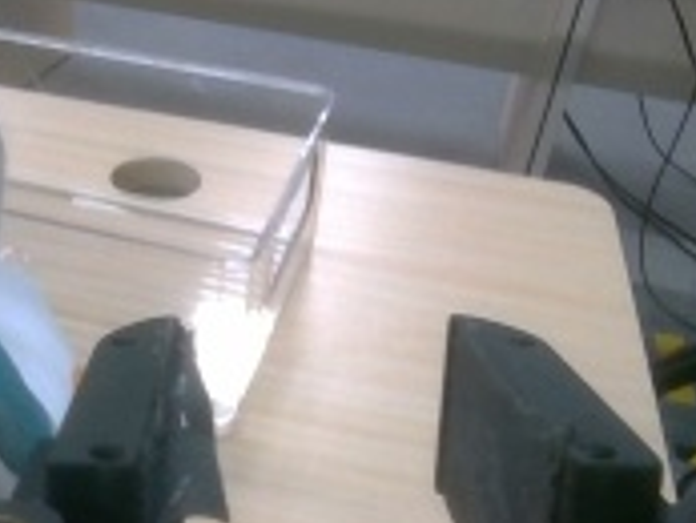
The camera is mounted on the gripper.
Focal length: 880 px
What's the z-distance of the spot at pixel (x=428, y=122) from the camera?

87.1 inches

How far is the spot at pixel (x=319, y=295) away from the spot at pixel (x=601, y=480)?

13.3 inches

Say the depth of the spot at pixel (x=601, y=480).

2.9 inches

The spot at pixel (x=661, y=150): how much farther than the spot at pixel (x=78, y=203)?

64.9 inches

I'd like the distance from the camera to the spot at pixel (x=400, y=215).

19.0 inches

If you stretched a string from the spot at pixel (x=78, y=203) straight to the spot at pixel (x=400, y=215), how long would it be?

6.7 inches

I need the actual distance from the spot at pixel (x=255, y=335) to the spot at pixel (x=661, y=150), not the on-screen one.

74.4 inches

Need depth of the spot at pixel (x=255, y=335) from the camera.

14.8 inches

